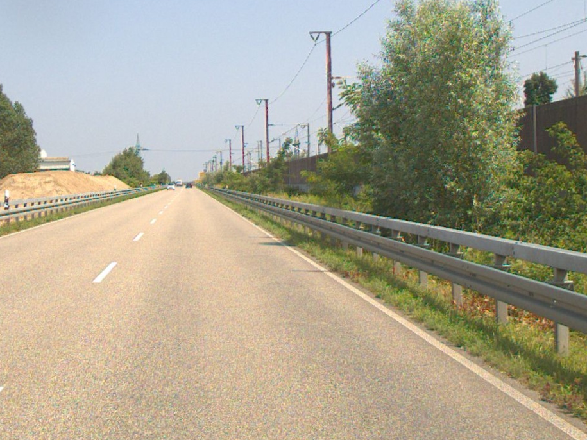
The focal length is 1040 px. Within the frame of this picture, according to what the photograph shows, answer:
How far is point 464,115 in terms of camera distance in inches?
930

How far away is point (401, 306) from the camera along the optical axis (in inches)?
510

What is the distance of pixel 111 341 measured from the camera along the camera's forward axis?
985 cm

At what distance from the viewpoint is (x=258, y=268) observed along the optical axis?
1835cm

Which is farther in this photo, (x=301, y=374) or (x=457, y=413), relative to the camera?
(x=301, y=374)

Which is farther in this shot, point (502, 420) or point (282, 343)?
point (282, 343)

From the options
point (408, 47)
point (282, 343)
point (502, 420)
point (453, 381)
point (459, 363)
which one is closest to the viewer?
point (502, 420)

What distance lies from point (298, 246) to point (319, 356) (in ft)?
49.8

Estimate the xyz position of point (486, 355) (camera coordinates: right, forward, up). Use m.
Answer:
(1.72, 9.46, -1.14)

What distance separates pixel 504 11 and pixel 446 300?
40.4 ft

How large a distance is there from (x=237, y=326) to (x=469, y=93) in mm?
13735

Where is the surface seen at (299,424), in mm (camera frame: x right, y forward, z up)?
(38, 6630, -1234)

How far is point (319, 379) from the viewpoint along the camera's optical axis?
26.9 ft

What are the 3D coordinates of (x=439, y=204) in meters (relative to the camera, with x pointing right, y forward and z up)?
(3.33, 24.18, 0.35)

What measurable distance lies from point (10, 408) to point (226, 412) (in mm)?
1464

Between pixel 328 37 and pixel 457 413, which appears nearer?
pixel 457 413

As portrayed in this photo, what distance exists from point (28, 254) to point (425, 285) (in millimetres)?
9354

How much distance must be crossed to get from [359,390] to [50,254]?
1452 cm

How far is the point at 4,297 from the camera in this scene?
44.1 ft

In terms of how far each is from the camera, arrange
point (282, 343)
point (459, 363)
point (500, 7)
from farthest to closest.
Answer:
point (500, 7), point (282, 343), point (459, 363)

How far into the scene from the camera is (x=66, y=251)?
2227 centimetres

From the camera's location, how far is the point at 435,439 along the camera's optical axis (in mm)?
6339

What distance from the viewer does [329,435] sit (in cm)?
638
